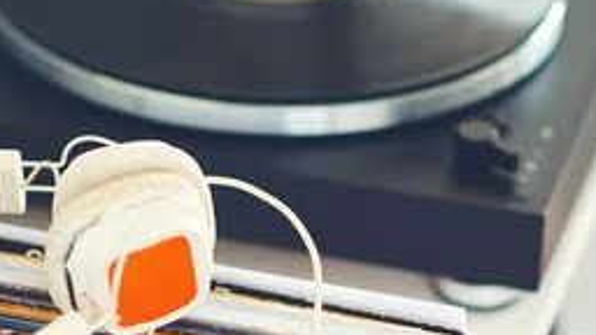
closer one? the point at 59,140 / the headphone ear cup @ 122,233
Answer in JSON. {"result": "headphone ear cup @ 122,233"}
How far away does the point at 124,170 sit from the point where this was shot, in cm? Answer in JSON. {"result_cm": 91}
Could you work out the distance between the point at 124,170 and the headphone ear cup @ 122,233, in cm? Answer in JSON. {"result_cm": 3}
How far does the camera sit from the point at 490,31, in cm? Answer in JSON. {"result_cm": 121}
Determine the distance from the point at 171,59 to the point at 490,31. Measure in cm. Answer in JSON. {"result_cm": 16}
